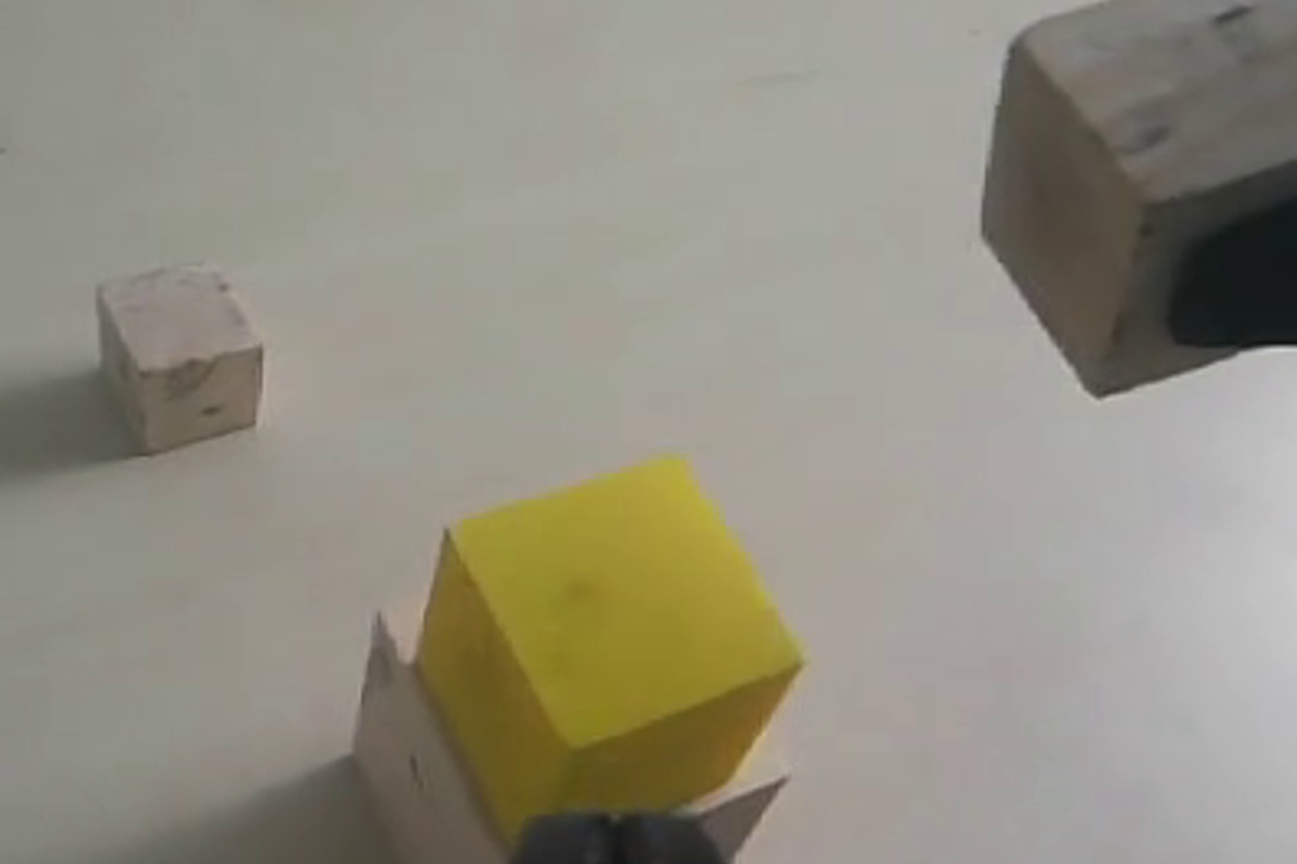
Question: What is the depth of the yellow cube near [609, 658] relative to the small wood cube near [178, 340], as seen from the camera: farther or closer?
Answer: closer

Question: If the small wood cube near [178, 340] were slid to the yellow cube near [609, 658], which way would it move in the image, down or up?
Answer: down

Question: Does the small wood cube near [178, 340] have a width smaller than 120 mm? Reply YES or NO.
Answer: YES

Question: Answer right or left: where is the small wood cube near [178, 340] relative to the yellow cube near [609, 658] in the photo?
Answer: left

